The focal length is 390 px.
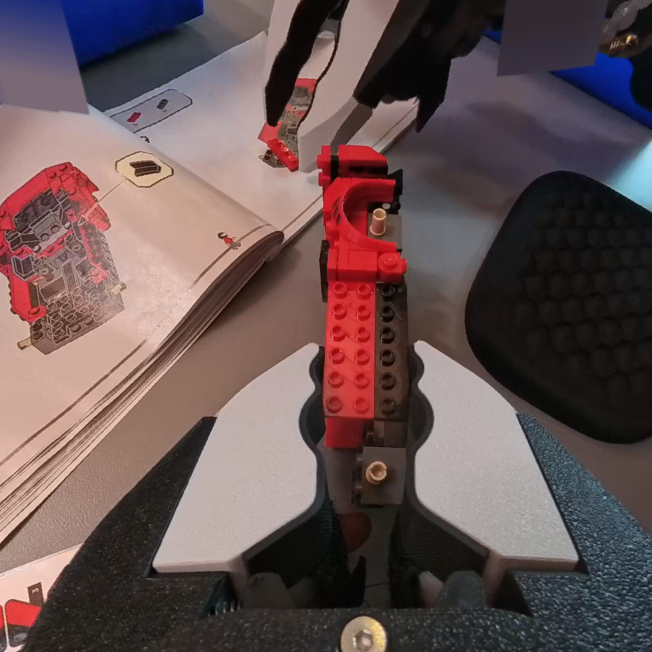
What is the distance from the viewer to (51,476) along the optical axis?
0.482 ft

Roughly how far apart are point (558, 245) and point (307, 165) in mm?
152

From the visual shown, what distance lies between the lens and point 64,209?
0.19 metres

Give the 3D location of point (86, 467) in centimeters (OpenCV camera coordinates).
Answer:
(-8.8, 5.5, 15.0)

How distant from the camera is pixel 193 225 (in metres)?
0.19

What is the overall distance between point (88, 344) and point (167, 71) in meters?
0.20

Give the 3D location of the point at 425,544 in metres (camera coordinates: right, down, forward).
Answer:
(0.019, 0.041, 0.066)

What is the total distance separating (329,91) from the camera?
199 mm

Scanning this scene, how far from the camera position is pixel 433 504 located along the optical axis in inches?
2.61

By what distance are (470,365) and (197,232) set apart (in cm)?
14.6

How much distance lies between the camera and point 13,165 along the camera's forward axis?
197mm

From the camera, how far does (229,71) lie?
28.5cm

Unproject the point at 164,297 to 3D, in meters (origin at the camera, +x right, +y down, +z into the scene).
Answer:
(-0.067, -0.010, 0.177)

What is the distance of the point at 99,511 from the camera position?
0.14 meters

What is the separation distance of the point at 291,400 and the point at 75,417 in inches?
4.15

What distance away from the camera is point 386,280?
133 millimetres

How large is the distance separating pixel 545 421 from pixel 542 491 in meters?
0.14
